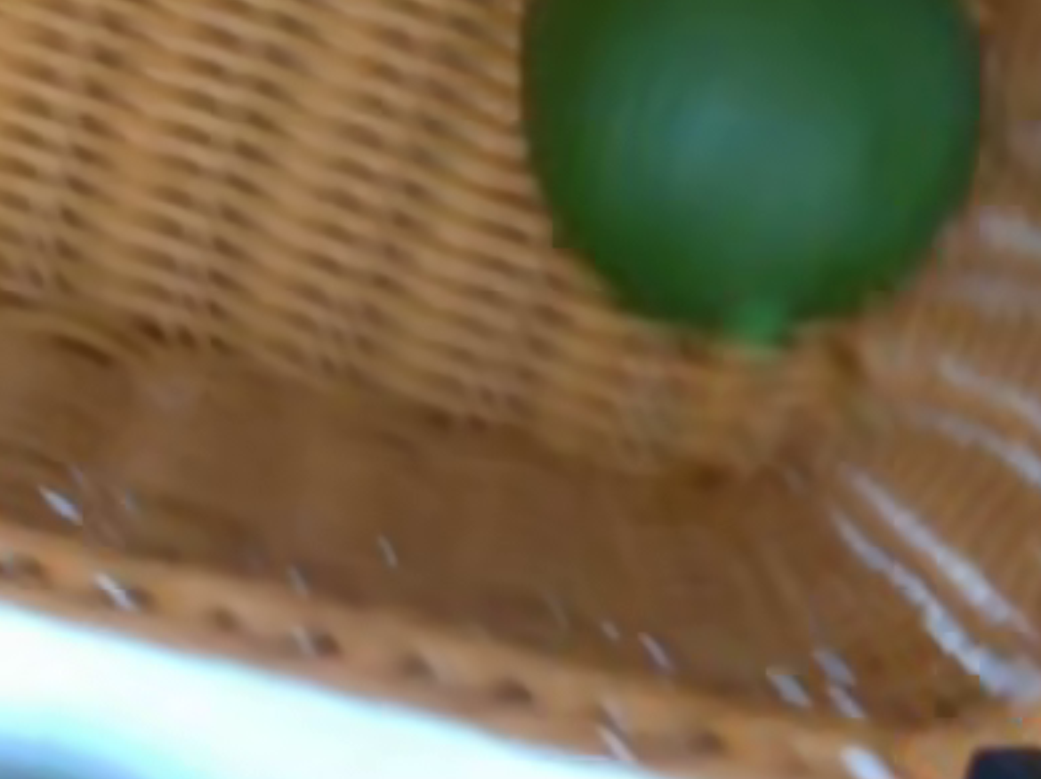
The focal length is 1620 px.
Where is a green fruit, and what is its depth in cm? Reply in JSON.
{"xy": [751, 44], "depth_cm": 20.8}
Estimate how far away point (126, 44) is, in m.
0.232
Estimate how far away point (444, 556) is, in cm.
22.2
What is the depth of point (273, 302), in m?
0.245
